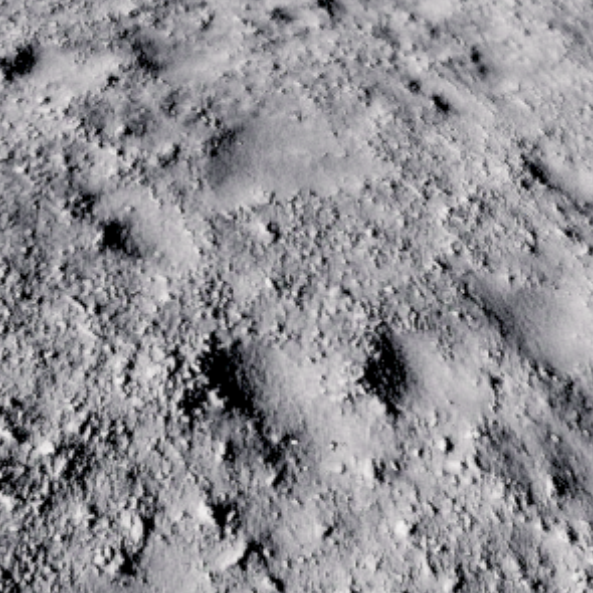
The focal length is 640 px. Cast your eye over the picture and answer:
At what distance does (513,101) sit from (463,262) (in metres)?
3.15

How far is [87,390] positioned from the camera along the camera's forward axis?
350cm

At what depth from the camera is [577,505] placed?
3.70 meters

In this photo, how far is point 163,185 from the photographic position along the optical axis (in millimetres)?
4935

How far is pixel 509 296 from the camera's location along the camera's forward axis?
4.97m

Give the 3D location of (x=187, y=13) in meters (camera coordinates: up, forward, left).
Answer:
(2.92, 7.15, 1.15)

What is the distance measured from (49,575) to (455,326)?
10.1ft

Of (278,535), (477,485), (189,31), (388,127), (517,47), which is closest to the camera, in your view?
(278,535)

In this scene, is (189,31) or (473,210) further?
(189,31)

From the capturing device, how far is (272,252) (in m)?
4.68

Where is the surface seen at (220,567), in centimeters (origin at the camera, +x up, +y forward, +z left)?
(-132, 296, 37)

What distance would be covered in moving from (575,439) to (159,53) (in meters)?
5.00

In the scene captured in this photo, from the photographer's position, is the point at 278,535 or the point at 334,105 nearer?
the point at 278,535

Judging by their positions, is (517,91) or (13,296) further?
(517,91)

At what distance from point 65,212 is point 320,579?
298 centimetres

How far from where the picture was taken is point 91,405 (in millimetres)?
3445

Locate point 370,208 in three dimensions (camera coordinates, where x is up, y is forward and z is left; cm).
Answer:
(69, 539, -60)

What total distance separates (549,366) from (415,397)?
1.14 metres

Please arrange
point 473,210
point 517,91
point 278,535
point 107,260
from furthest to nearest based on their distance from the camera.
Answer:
point 517,91 → point 473,210 → point 107,260 → point 278,535

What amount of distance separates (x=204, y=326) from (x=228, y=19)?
4.52m

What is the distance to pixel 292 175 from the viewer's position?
5.44 metres

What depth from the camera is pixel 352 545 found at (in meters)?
3.20

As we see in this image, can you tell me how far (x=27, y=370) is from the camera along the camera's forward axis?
3510 mm
